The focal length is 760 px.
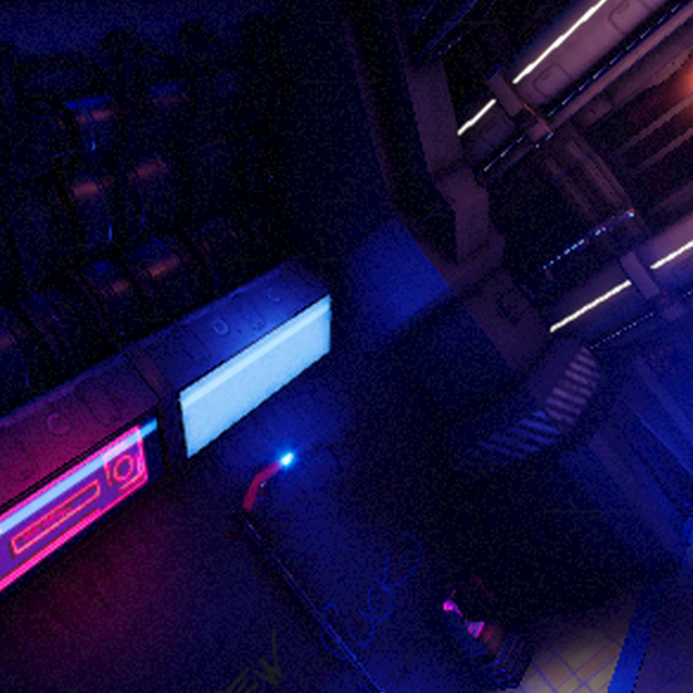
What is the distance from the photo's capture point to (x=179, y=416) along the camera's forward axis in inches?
478

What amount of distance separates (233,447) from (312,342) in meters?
2.95

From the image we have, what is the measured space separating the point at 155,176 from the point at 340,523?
6936mm

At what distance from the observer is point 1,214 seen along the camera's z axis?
10.4m

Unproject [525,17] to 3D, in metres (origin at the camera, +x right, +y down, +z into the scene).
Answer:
(3.76, -6.81, 15.90)

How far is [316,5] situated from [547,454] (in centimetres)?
914

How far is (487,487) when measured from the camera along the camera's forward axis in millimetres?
15449

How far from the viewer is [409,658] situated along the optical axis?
1358 cm

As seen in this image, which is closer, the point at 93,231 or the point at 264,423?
the point at 93,231

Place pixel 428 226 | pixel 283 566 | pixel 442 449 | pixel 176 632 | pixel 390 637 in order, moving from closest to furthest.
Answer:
pixel 176 632
pixel 283 566
pixel 390 637
pixel 428 226
pixel 442 449

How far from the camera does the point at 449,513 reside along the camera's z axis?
15.7m

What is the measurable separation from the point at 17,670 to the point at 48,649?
45 cm

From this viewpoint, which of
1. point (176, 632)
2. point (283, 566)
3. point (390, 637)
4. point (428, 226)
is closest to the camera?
point (176, 632)

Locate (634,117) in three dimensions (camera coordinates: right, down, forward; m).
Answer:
(5.99, -4.71, 15.65)

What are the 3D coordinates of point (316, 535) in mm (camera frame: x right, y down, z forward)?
(-512, 3425, 13632)

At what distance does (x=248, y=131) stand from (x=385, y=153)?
2536mm

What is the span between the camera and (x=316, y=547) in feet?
44.3

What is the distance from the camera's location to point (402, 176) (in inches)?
570

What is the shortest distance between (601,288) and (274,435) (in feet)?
25.3

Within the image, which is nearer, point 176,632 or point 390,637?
point 176,632

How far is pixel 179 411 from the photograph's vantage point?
12099mm

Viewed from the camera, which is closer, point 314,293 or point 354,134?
point 354,134

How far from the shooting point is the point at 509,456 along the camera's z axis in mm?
14982
